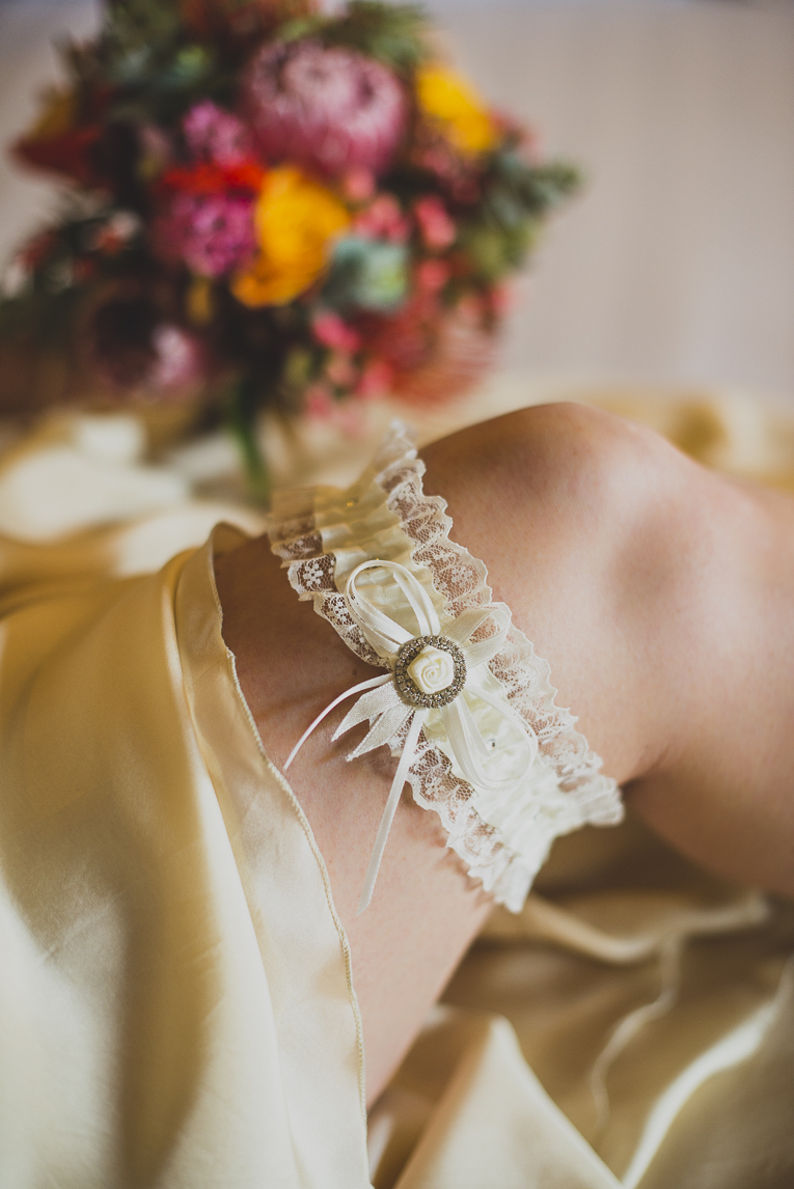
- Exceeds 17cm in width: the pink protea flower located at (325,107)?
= no
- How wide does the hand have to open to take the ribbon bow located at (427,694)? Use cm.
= 6.5
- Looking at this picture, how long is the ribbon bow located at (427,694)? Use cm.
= 11.0
